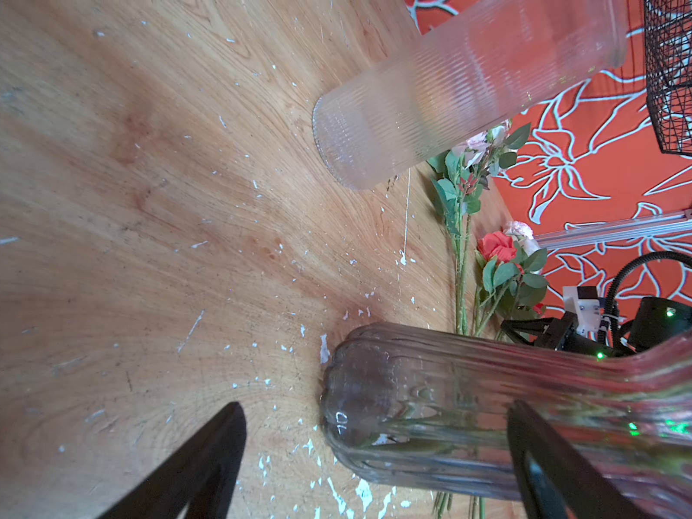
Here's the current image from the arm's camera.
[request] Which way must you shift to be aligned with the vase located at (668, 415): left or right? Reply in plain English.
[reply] It's right for the vase located at (668, 415).
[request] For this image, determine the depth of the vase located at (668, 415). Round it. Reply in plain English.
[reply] Maybe 11 centimeters.
